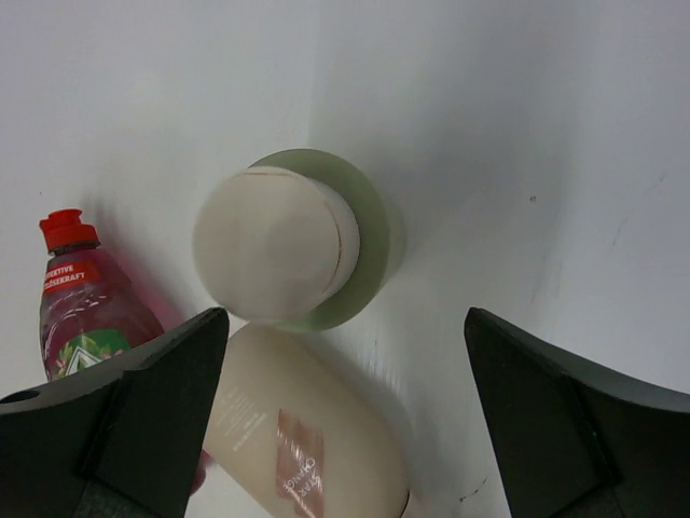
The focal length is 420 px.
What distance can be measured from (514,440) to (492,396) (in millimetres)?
18

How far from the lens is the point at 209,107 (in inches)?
11.34

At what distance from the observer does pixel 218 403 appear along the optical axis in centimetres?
23.4

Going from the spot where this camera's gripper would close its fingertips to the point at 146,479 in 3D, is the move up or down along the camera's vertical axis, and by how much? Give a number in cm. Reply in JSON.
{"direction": "down", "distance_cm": 2.8}

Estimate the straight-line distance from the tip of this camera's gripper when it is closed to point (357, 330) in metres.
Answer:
0.132

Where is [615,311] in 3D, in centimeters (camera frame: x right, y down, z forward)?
(15.9, 2.8, 24.9)

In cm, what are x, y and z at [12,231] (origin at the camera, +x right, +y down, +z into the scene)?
(-26.2, -2.5, 32.5)

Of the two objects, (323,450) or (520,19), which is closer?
(323,450)

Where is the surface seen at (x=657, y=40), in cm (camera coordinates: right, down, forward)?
(17.5, -12.7, 23.7)

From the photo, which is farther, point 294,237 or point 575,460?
point 294,237

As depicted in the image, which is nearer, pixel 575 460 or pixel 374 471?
pixel 575 460

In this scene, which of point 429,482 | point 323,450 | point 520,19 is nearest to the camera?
point 323,450

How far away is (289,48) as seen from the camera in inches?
10.85

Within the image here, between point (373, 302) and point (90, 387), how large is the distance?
20.6 cm

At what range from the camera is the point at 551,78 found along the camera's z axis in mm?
248

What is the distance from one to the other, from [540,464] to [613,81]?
0.784 feet

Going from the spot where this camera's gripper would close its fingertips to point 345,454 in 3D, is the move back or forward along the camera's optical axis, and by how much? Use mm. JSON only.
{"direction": "forward", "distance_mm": 79}

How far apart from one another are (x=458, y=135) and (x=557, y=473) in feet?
0.701

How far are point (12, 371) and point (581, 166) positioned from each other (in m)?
0.439

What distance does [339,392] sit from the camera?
247mm

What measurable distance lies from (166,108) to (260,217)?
22.2cm

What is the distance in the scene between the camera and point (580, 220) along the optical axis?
0.819 feet

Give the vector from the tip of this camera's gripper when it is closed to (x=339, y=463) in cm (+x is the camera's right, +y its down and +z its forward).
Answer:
(-0.4, 8.8, 7.8)

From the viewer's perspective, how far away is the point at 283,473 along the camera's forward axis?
22.9 cm

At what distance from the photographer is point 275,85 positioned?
27.9cm

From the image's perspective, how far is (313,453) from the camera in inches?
8.93

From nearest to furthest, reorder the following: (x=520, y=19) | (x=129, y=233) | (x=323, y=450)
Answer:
(x=323, y=450) → (x=520, y=19) → (x=129, y=233)
